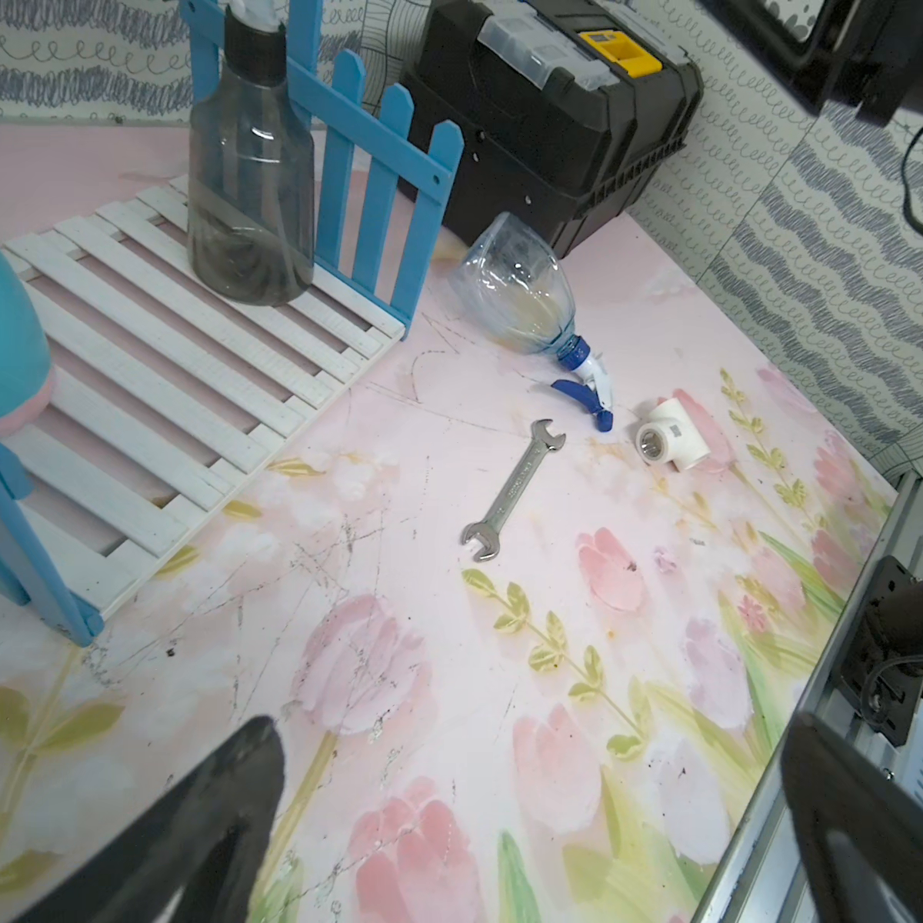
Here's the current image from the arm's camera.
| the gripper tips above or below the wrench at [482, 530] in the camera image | below |
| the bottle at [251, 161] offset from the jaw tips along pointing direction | 28.6 centimeters |
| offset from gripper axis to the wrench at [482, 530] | 3.6 centimeters to the left; 13.1 centimeters down |
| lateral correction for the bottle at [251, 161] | left |
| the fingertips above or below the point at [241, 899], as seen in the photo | above |
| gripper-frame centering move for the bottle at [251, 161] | 16.7 centimeters to the left; 9.2 centimeters up |
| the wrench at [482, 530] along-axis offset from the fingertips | 24.9 centimeters |
